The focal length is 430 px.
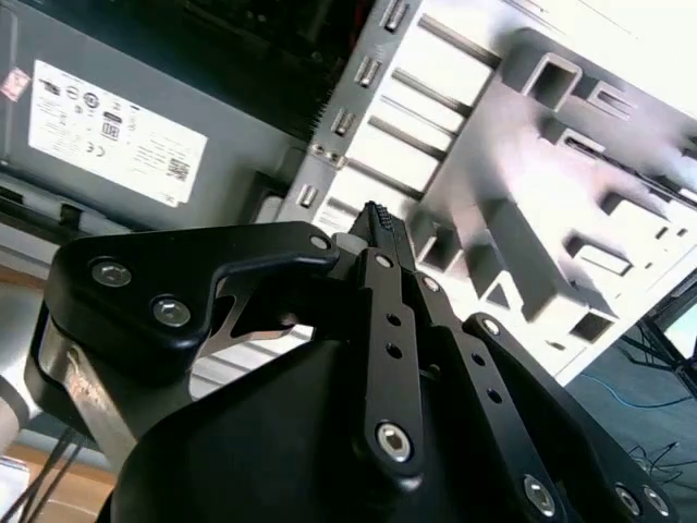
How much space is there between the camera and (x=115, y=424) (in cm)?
6.8

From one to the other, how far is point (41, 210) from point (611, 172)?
396 millimetres

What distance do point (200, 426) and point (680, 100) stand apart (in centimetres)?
40.7

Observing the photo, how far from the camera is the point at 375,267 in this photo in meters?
0.116

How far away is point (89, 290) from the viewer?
0.234 feet

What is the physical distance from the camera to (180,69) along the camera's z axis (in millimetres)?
199

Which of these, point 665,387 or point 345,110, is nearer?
point 345,110

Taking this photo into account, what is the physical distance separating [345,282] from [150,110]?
5.47 inches

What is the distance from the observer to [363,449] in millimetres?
62

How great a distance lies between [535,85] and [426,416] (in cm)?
30.5

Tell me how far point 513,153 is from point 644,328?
1.251m

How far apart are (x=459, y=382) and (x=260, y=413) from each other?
0.138ft

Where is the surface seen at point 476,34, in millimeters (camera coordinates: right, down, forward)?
(93, -161, 308)

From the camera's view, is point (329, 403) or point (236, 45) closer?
point (329, 403)

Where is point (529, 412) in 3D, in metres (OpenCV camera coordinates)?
(0.043, 0.036, 0.101)

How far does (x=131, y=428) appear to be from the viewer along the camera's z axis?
0.066 m

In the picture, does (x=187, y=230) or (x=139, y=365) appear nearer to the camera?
(x=139, y=365)

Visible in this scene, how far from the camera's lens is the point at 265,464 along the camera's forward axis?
6.1 cm

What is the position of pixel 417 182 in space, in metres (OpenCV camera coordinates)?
(0.060, -0.065, 0.369)

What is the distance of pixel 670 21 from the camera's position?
298mm

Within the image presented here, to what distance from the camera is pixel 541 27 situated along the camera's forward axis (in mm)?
303

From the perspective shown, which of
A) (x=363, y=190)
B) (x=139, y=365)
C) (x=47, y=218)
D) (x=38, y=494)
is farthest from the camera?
(x=38, y=494)

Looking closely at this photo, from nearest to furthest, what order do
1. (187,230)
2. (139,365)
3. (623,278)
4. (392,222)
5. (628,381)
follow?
(139,365)
(187,230)
(392,222)
(623,278)
(628,381)
